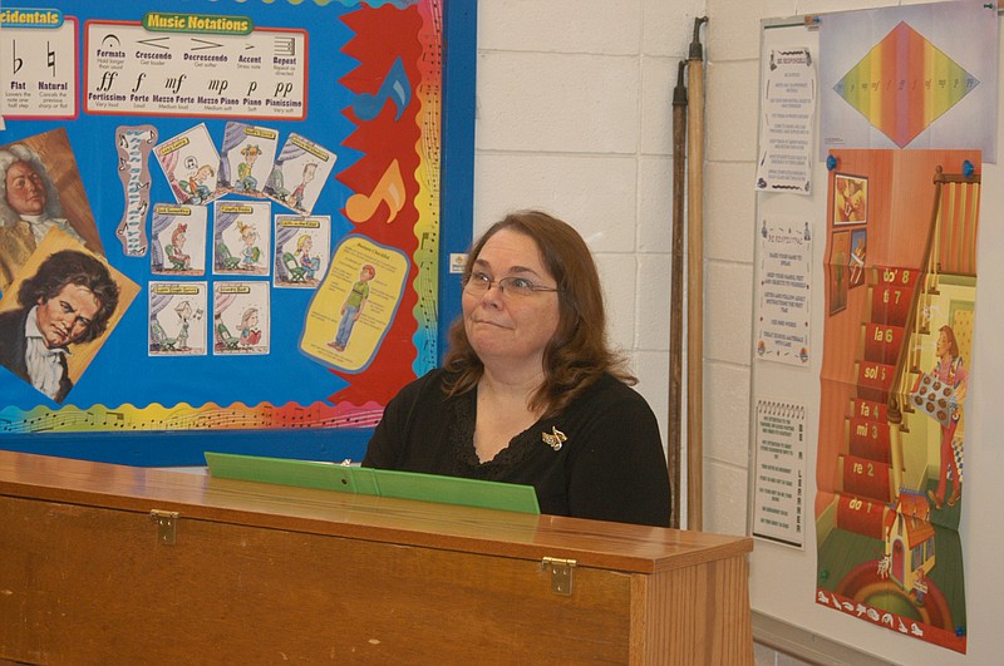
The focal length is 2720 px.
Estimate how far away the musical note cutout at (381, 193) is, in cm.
610.9
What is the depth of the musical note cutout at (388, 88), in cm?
608.2
